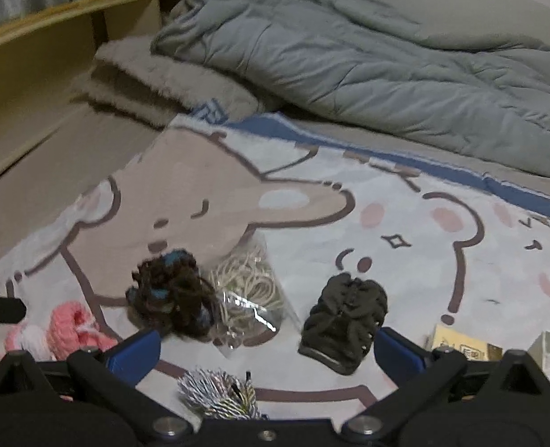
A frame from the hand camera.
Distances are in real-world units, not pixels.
How far from the point at (59, 65) is the point at (461, 41)? No need to be exact. Answer: ~119 cm
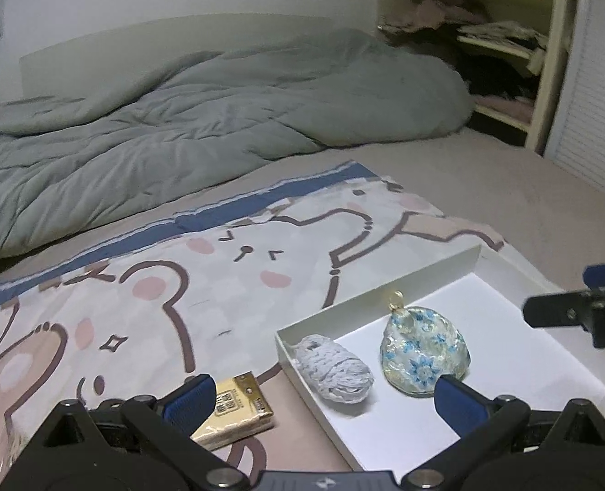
How far from the point at (437, 37) is the point at (447, 229)? No need to be exact. Answer: ~104 cm
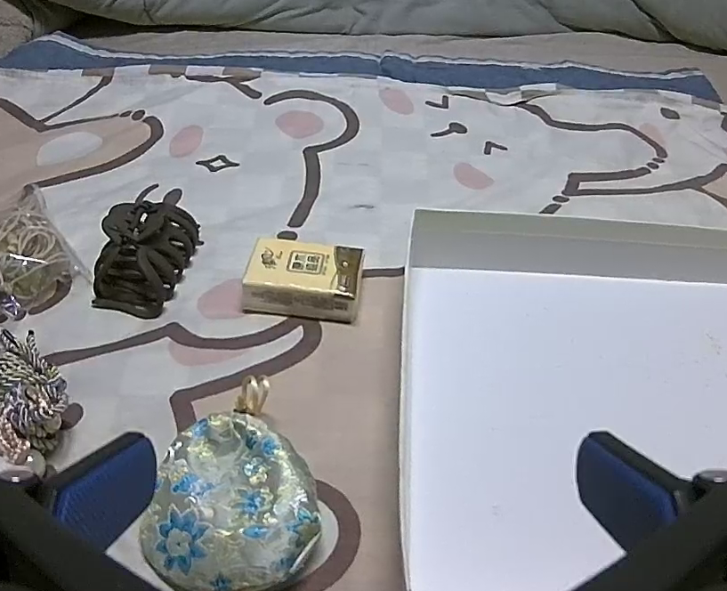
How far from the point at (442, 479) is the point at (164, 511)? No need to be exact. Answer: ~15 cm
